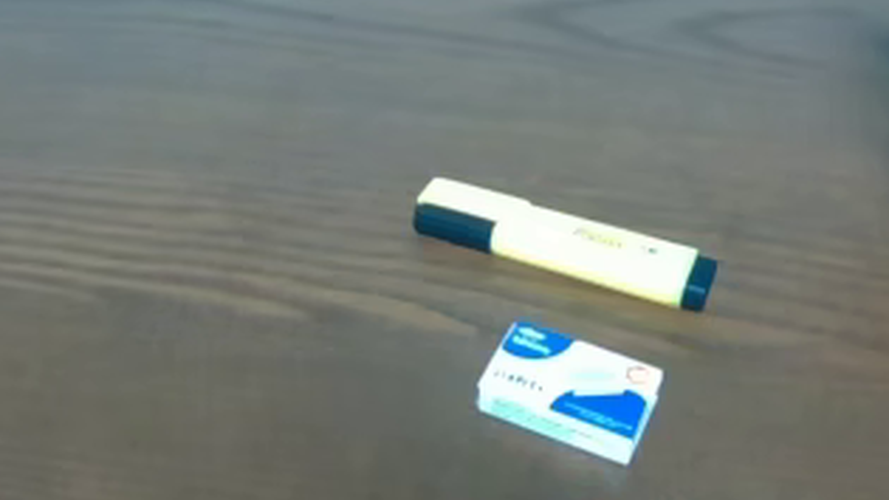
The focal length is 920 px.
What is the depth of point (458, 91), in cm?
44.6
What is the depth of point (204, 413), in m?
0.293
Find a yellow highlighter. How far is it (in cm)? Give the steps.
Location: (467, 216)
Endpoints: (420, 201), (710, 285)
Size in pixels = sqrt((710 - 420)**2 + (285 - 201)**2) = 302 px
Real size ~ 11.4 cm
Distance from the camera = focal length * real size / size in pixels = 920 * 11.4 / 302 = 34.7 cm
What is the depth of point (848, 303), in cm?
34.6
